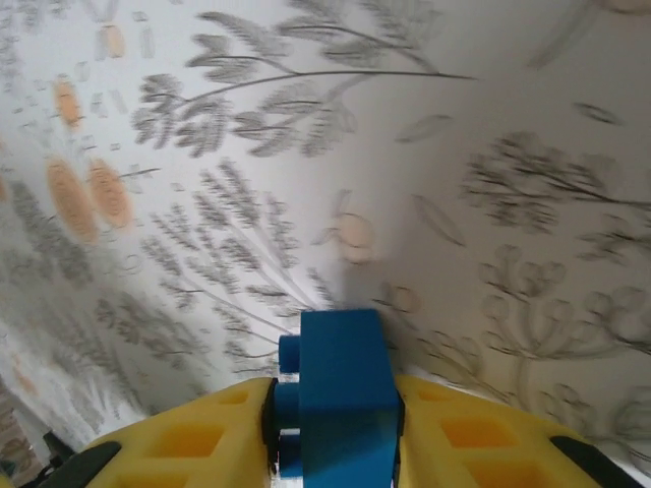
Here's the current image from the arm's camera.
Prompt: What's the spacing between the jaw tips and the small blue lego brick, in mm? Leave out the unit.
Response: 14

